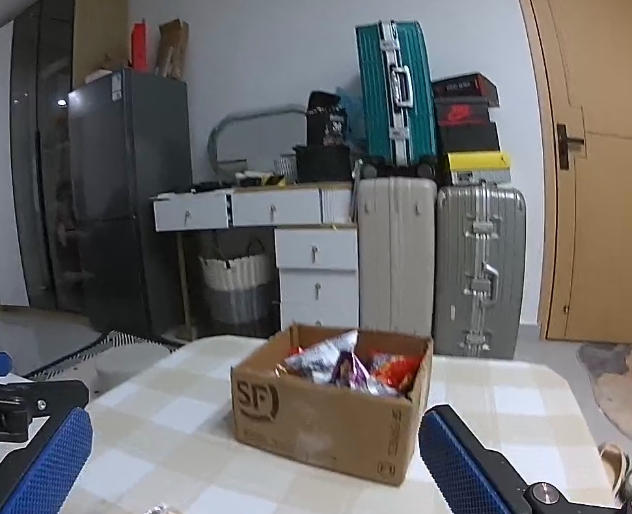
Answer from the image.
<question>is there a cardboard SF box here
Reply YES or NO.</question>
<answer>YES</answer>
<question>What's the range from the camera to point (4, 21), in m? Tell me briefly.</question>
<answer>The depth is 2.45m.</answer>
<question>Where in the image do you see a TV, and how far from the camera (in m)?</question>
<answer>I don't see any TV in this image.</answer>
